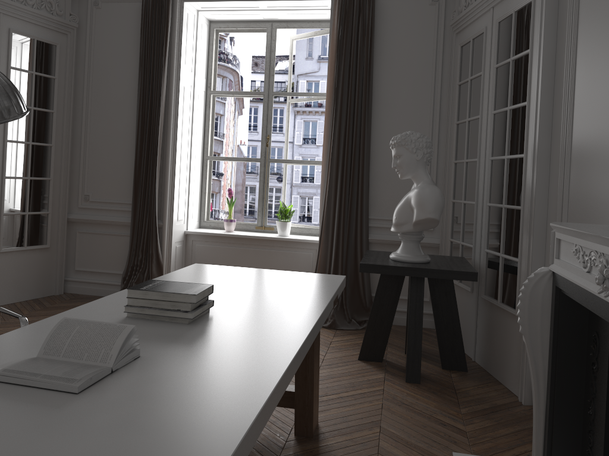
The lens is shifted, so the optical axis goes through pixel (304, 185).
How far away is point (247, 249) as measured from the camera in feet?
17.9

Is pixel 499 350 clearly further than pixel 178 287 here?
Yes

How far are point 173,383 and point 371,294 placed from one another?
12.0ft

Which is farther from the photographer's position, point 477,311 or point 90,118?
point 90,118

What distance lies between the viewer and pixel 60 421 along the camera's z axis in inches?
42.2

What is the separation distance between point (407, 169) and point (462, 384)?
146cm

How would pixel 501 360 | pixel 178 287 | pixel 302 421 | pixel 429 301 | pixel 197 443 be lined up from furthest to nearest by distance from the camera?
1. pixel 429 301
2. pixel 501 360
3. pixel 302 421
4. pixel 178 287
5. pixel 197 443

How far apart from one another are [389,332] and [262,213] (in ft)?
7.88

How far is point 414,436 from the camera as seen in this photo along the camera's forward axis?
2671 millimetres

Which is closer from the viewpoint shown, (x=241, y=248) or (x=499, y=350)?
(x=499, y=350)

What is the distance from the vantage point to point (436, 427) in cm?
278

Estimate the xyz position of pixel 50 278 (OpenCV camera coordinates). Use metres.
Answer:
(-2.53, 0.93, 5.25)

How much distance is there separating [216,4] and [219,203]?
13.1 feet

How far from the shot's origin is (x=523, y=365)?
3181mm

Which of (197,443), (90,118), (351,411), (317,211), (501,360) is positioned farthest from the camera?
(317,211)

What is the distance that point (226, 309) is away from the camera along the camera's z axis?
6.76ft

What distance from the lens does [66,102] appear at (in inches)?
208

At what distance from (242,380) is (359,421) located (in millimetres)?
1712

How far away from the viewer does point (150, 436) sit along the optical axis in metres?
1.03

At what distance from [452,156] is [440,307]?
4.62 ft

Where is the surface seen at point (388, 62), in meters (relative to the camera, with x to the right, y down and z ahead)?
(0.78, -1.14, 4.87)

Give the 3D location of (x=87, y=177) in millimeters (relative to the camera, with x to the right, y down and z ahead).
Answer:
(-2240, -78, 5418)

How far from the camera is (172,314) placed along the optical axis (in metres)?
1.83
